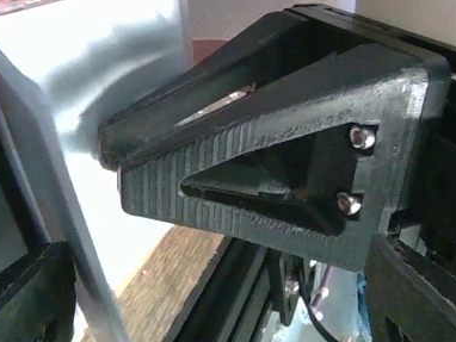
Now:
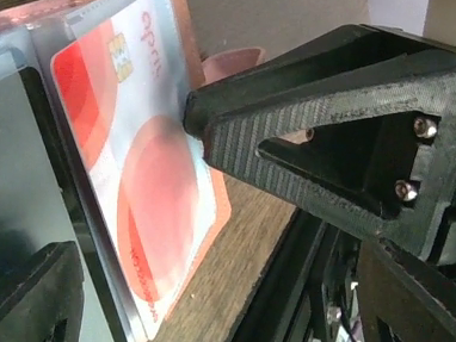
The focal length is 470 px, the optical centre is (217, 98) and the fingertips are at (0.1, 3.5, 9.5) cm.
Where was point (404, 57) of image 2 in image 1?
[333, 58]
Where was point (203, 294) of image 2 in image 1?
[155, 271]
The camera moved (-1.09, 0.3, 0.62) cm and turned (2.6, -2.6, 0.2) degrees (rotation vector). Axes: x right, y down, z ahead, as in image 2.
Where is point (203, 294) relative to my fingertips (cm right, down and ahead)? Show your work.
Match in image 1: (155, 271)
Lens distortion: small
With the camera's turn undone = (155, 271) rotated by (-2.6, 2.6, -0.2) degrees = (176, 295)
Parallax in x = 176 − 203 = -27 px
Pixels from centre = 176 − 217 = -41 px
Depth = (focal length × move right − pixels from centre × move ahead) ÷ parallax = (470 × (-1.09) − (-41) × 0.62) ÷ (-27) = (-512.3 − (-25.42)) ÷ (-27) = -486.88 ÷ (-27) = 18.0 cm
Right of the camera = (x − centre x) × depth ÷ focal length = (203 − 217) × 18.0 ÷ 470 = -0.5 cm
Down from the camera = (y − centre y) × depth ÷ focal length = (294 − 98) × 18.0 ÷ 470 = 7.5 cm
From the fingertips = (right, down, depth) − fingertips = (-0.5, 7.5, 18.0) − (0.1, 3.5, 9.5) = (-0.6, 4.0, 8.5) cm
Is that point where the fingertips would close? no
